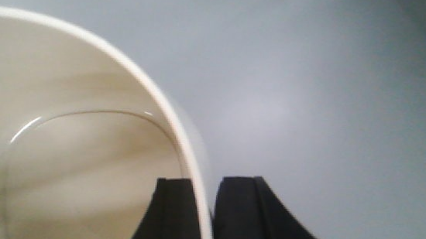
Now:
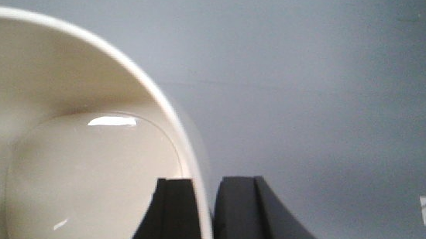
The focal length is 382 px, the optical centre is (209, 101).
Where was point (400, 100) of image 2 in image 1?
[392, 92]
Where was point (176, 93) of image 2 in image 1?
[173, 89]
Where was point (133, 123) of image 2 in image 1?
moved
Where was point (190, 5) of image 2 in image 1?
[184, 2]
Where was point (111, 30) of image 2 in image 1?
[107, 28]
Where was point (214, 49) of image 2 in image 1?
[209, 45]
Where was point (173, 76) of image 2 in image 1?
[169, 73]
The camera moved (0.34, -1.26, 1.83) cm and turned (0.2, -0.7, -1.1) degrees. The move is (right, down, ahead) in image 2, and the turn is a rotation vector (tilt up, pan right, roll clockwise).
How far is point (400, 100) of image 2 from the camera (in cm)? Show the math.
Match in image 1: (392, 92)
Lens distortion: small
Without the rotation = (392, 92) rotated by (-0.2, 0.7, 1.1) degrees = (398, 97)
Shift in y = 97 − 100 = -3 px, too small to triangulate
Estimated depth ≈ 113.3 cm
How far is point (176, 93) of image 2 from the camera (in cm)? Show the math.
Match in image 1: (173, 89)
Lens distortion: small
Without the rotation = (173, 89) rotated by (-0.2, 0.7, 1.1) degrees = (178, 90)
Shift in y = 90 − 93 = -3 px, too small to triangulate
Estimated depth ≈ 122.0 cm
